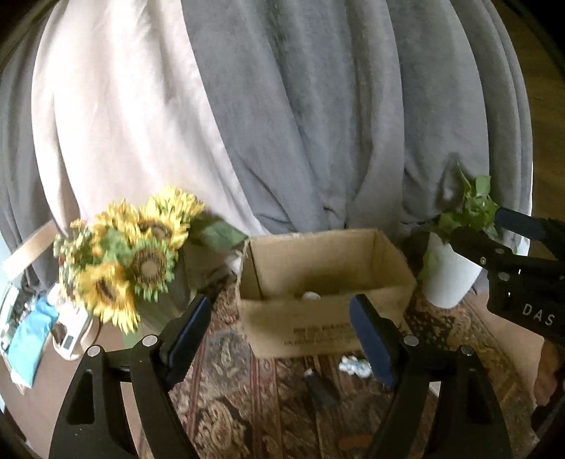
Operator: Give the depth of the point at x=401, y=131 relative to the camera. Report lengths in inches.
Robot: 11.1
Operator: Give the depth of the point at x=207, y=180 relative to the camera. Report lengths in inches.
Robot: 14.0
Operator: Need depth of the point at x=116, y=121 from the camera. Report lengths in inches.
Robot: 10.7
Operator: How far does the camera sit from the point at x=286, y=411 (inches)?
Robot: 9.3
